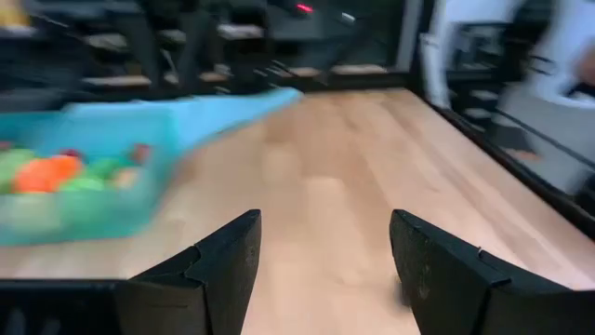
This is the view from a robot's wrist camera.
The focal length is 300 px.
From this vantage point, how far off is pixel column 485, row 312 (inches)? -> Roughly 2.3 in from the viewpoint.
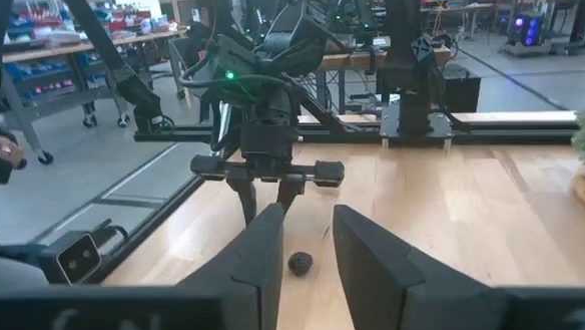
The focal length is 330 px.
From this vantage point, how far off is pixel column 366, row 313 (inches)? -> Roughly 3.2 in from the viewpoint.
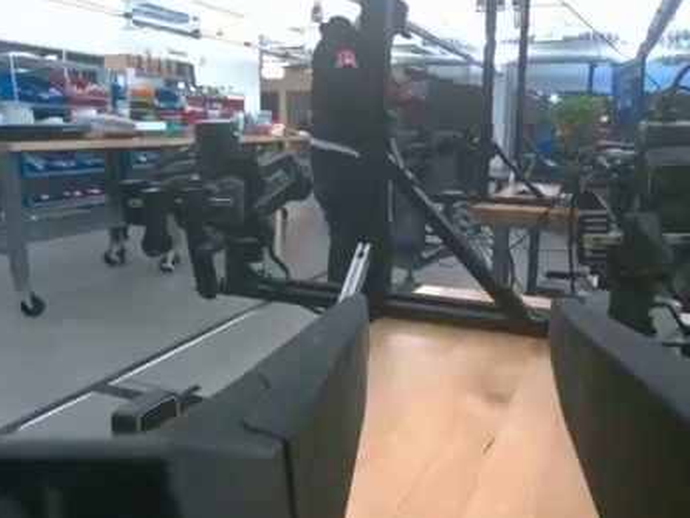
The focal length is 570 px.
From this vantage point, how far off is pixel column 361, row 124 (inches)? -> Roughly 31.1 in from the viewpoint.
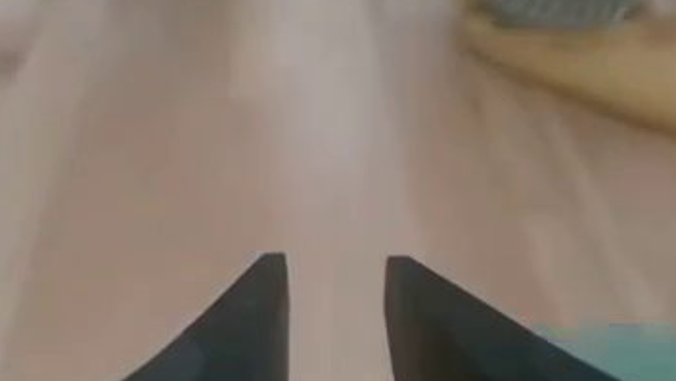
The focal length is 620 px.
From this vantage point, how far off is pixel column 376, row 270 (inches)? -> Roughly 11.4 in from the viewpoint.
